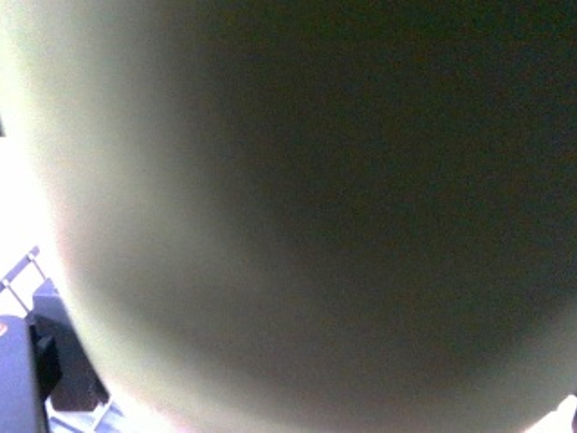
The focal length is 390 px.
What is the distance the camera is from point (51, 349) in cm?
6.9

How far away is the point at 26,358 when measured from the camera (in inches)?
2.36

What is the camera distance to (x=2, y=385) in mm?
54

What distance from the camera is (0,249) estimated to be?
13.53 inches

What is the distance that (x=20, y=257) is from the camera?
217mm
